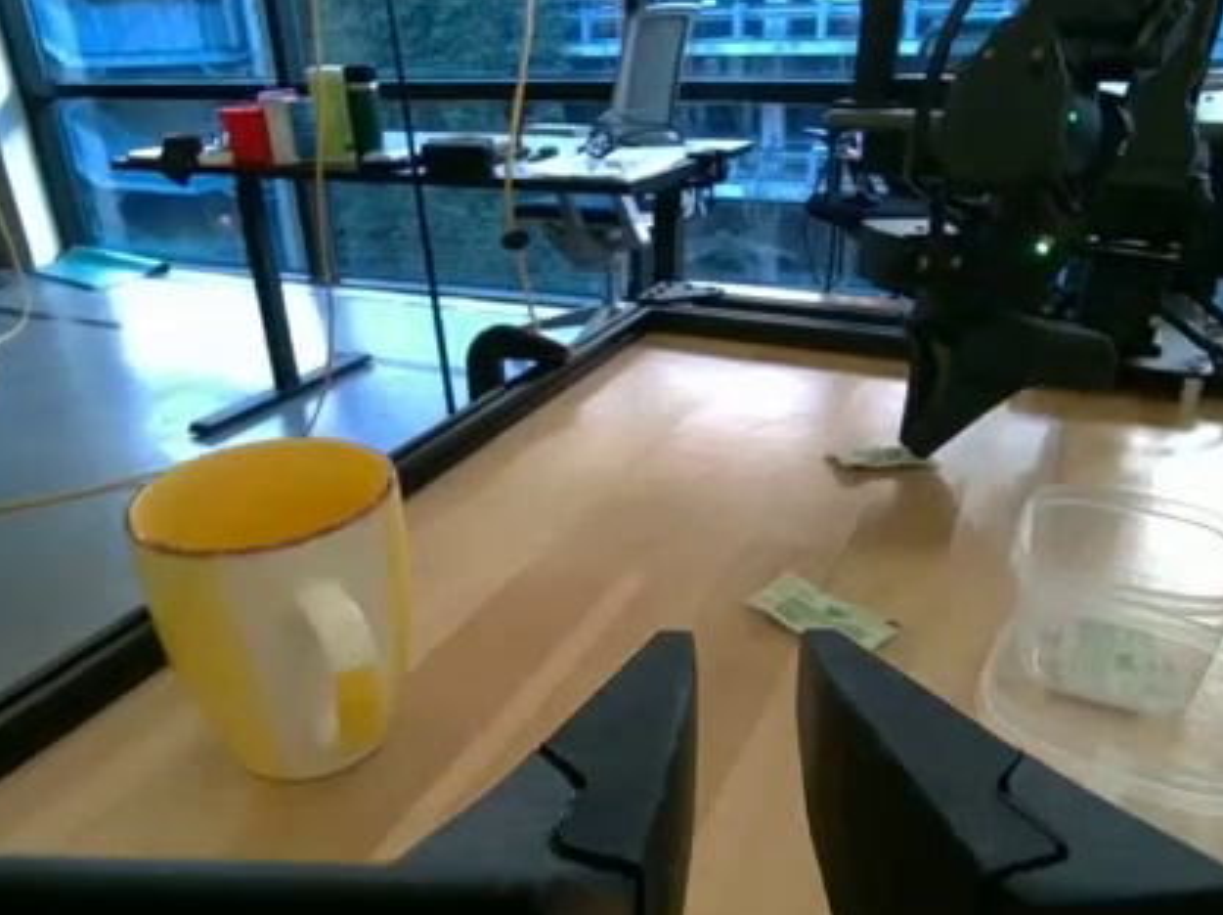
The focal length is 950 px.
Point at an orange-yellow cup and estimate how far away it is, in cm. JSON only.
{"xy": [291, 567], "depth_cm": 28.4}
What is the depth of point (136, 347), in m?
3.47
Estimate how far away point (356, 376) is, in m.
3.05
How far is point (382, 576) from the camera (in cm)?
31.1
